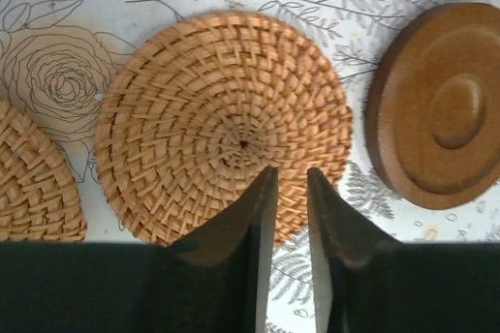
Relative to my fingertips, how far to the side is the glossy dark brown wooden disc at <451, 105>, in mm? 83 mm to the right
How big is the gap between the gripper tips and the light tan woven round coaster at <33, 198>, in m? about 0.091 m
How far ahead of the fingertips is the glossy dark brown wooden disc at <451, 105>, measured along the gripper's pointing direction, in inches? about 2.1 in
